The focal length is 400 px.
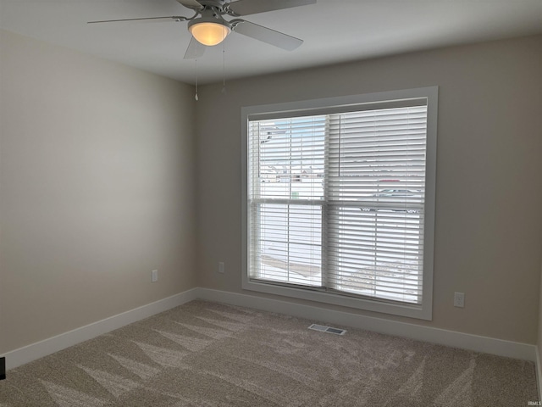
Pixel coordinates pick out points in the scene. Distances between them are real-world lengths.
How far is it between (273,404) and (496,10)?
287cm

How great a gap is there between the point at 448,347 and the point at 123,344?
9.07ft

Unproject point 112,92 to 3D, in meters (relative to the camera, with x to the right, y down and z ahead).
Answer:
(-1.48, -1.03, 3.69)

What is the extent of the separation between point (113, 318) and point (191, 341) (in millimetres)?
861

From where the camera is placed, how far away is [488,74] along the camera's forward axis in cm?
313

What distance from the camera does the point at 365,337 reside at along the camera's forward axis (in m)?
3.54

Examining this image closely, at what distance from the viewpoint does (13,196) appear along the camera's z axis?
2943 millimetres

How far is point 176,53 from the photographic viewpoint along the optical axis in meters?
3.42

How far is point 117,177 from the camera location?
376 cm

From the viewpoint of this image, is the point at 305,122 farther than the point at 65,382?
Yes

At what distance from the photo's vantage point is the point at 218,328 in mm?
3768

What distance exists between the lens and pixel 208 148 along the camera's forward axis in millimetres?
4594

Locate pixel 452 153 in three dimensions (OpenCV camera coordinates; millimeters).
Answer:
(1510, -419, 3289)

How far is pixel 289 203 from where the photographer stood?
419cm

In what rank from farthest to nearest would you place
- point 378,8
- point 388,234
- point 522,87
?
point 388,234
point 522,87
point 378,8

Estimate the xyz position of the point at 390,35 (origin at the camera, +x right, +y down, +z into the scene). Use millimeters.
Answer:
(898, -1259, 2963)

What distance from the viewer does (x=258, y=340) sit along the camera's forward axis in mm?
3486

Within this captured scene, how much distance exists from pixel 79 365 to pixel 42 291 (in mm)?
660

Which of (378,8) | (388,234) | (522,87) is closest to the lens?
(378,8)

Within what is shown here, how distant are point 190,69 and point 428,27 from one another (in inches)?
86.9

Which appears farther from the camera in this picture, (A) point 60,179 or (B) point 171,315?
(B) point 171,315

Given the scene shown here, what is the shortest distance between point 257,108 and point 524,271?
2855mm

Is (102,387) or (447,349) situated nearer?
(102,387)
